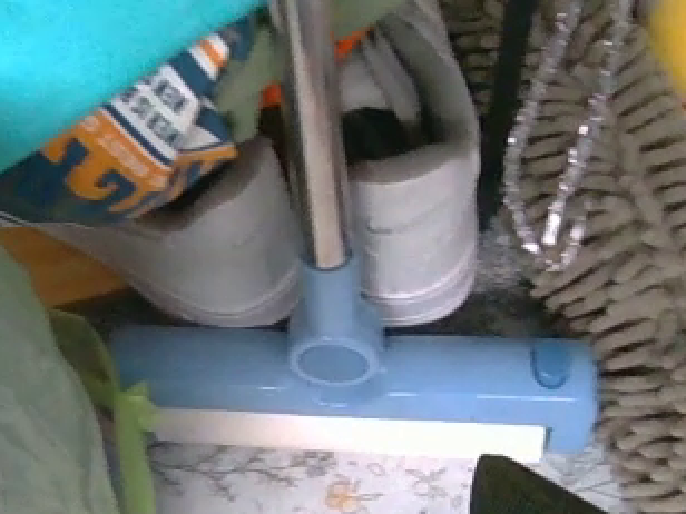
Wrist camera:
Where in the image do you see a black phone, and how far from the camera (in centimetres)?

This image doesn't seem to have a black phone in it.

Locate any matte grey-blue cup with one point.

No matte grey-blue cup in view, so I can't say.

I want to know how far point (591, 403) is from point (540, 181). Roughly is fine.

11 cm

Locate a blue squeegee and estimate the distance from the camera (centimetres).

(339, 374), 38 cm

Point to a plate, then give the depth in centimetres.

I can't answer that: there isn't a plate in the photo.

Can you see the bag? Answer yes or no.

yes

